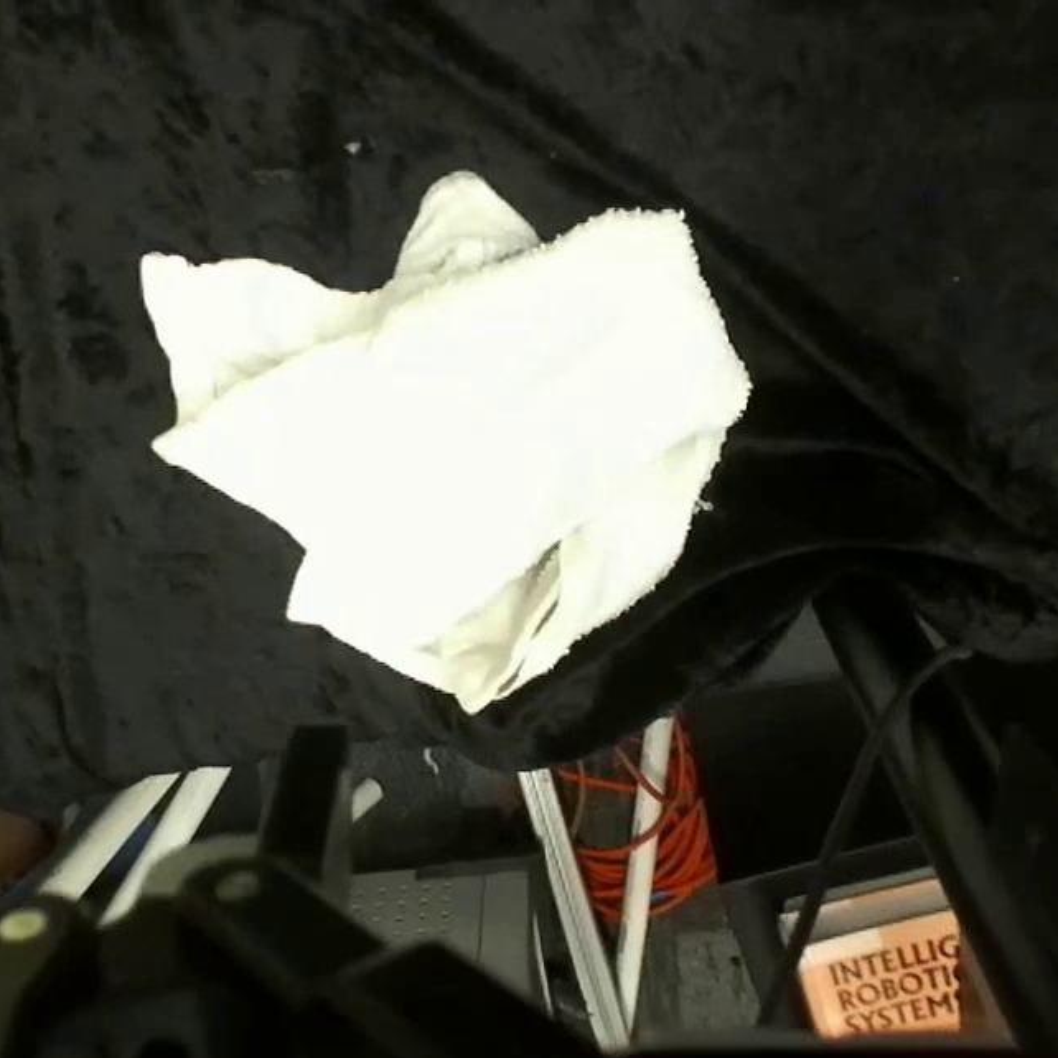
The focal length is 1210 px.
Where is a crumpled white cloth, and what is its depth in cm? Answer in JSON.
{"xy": [480, 445], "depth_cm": 38.4}
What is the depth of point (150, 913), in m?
0.119
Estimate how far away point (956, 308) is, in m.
0.409
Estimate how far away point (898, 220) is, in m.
0.400
